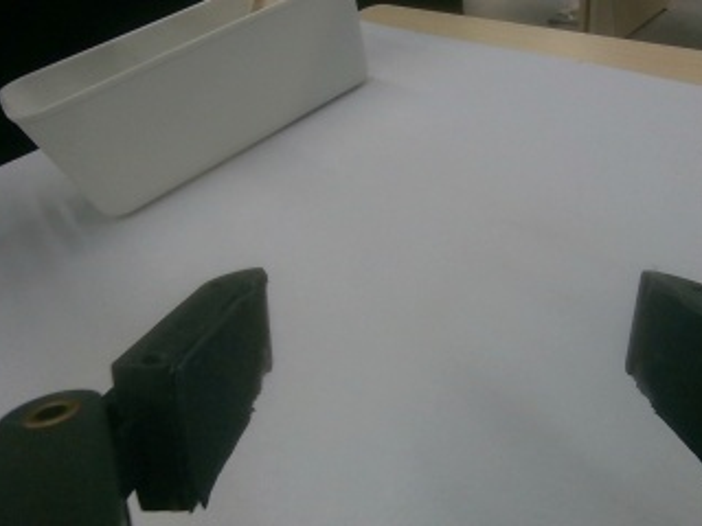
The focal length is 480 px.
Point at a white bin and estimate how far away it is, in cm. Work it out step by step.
Position in the image: (143, 110)
Edges: (48, 155), (359, 27)
Size in pixels = sqrt((359 - 48)^2 + (155 - 27)^2) = 336 px
Actual size: about 25.9 cm
Depth = focal length * actual size / size in pixels = 480 * 25.9 / 336 = 37.0 cm
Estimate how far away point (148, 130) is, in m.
0.34
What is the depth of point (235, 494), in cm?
20.1
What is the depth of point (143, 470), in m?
0.07
